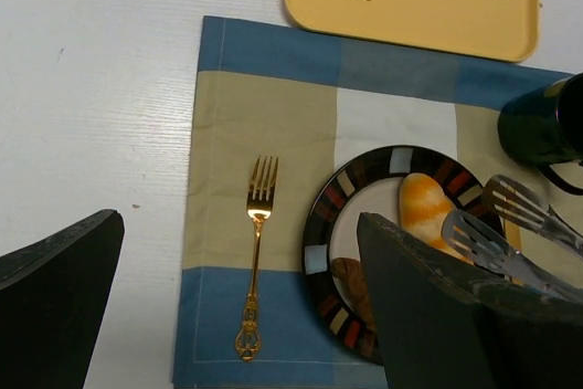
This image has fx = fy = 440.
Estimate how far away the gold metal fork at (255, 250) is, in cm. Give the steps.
Physical size ≈ 20.3 cm
Edges: (245, 360), (264, 157)
Size in the image = √((264 - 245)² + (360 - 157)²) = 204 px
Distance from the camera = focal length × physical size / size in the image = 440 × 20.3 / 204 = 43.8 cm
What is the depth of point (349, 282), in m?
0.434
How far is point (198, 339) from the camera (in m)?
0.420
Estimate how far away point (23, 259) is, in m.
0.099
